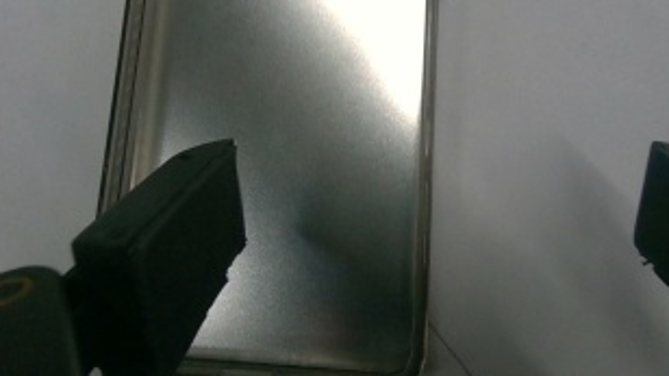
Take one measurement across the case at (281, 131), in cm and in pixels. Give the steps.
Actual size ≈ 8.4 cm
Endpoints: (110, 125), (431, 138)
Apparent size = √((431 − 110)² + (138 − 125)²) = 321 px
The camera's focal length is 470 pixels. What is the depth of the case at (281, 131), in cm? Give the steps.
Distance from the camera = focal length × actual size ÷ apparent size = 470 × 8.4 ÷ 321 = 12.3 cm
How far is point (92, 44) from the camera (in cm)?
12.8
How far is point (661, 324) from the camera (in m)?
0.105
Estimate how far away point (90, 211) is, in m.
0.120
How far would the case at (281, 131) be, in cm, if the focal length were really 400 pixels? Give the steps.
Distance from the camera = focal length × actual size ÷ apparent size = 400 × 8.4 ÷ 321 = 10.5 cm
